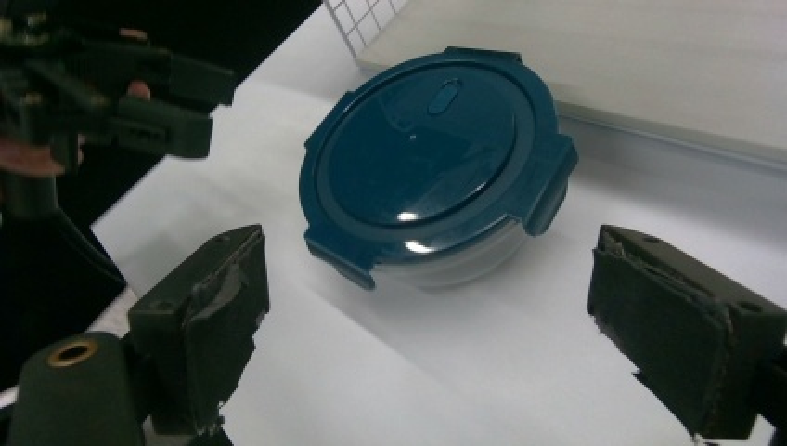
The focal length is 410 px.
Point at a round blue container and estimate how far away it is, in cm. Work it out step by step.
Position in the image: (431, 177)
Endpoints: (304, 235), (556, 113)
Apparent span = √((556 − 304)² + (235 − 113)²) = 280 px
True span ≈ 14.2 cm
Distance from the camera = focal length × true span ÷ apparent span = 410 × 14.2 ÷ 280 = 20.8 cm
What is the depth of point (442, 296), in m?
0.242
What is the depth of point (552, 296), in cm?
21.8
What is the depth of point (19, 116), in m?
0.159
